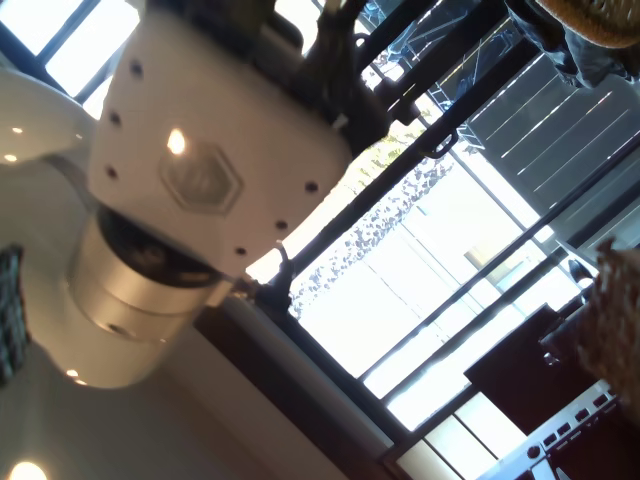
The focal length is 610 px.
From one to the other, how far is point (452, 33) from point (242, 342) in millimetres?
1446

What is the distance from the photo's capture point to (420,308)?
2702 millimetres

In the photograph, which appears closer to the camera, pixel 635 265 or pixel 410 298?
pixel 635 265

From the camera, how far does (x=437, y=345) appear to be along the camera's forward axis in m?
2.545

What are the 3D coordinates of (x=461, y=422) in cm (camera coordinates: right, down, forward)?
(56.5, 70.1, 240.6)

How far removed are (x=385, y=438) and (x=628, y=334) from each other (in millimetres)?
2544

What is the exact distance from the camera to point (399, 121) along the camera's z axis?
2458 millimetres

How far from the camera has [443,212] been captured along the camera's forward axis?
2931mm

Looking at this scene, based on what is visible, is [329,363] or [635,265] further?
[329,363]

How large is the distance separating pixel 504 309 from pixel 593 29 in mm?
1483

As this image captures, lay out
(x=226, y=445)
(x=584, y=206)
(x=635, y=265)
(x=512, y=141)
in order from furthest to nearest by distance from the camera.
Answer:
(x=512, y=141) > (x=584, y=206) > (x=226, y=445) > (x=635, y=265)

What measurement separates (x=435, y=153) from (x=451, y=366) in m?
0.883

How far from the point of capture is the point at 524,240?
102.43 inches

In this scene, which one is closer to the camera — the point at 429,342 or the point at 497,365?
the point at 497,365

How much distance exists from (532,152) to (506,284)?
885 millimetres

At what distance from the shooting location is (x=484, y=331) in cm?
253.6

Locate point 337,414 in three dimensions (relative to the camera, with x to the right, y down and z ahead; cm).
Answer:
(8.0, 68.3, 244.6)

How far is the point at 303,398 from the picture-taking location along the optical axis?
95.19 inches

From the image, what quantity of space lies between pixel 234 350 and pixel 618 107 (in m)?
2.245

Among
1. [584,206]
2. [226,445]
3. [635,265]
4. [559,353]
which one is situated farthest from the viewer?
[584,206]

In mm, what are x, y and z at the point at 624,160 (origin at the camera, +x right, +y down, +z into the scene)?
(1344, -365, 2690)

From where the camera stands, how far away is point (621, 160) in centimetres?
268.9

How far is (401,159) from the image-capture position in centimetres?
238.3
